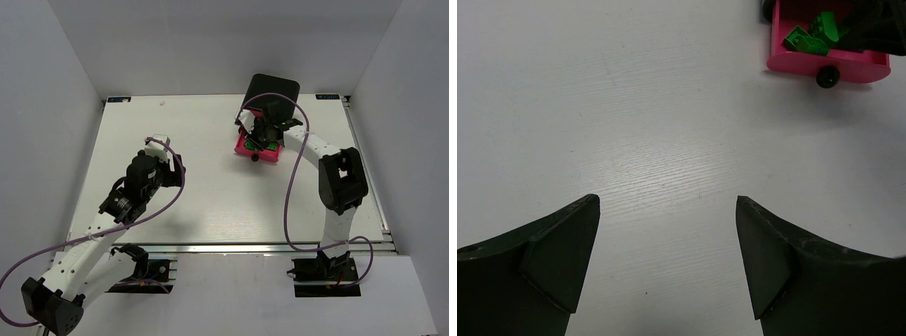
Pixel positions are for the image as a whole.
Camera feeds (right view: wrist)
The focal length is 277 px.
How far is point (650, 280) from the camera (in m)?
0.322
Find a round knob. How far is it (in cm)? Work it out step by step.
Position in the image: (828, 75)
Edge pixels: (828, 66), (828, 88)
Size in the image = 88 - 66 = 22 px
Real size ~ 3.0 cm
Depth = focal length * real size / size in the image = 277 * 3.0 / 22 = 37.8 cm
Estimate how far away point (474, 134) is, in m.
0.341
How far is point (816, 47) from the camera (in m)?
0.379
